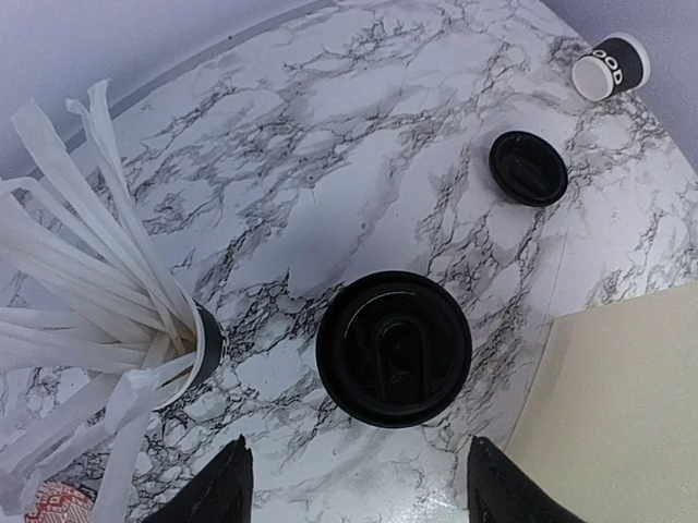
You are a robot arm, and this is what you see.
Along the gripper's pointing direction, would the black lid @ (394, 337) lie beyond a 6 cm advance? Return a boolean. -> true
does the gripper need to shift right to line up with the black lid @ (394, 337)
Return a boolean. -> true
